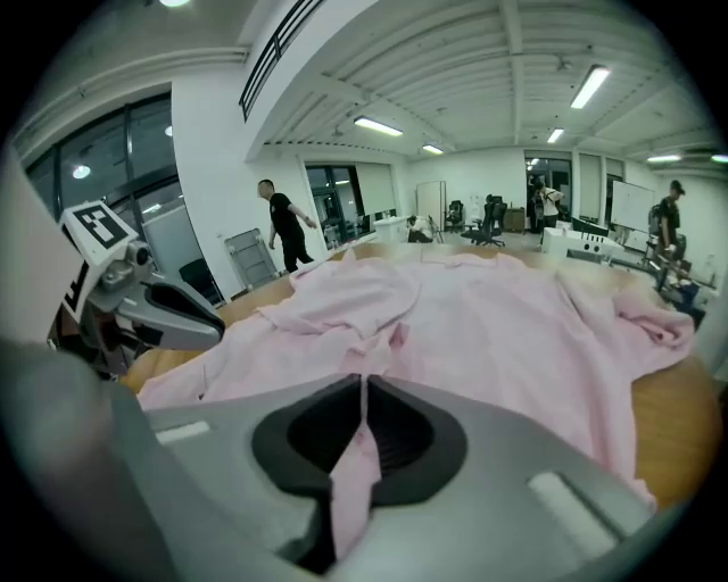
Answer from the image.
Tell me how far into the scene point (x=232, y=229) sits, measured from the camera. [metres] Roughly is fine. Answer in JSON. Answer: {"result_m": 2.5}
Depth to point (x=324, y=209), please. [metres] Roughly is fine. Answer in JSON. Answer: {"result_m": 4.1}
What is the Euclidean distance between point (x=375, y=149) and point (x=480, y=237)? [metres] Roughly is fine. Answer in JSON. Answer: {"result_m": 4.0}
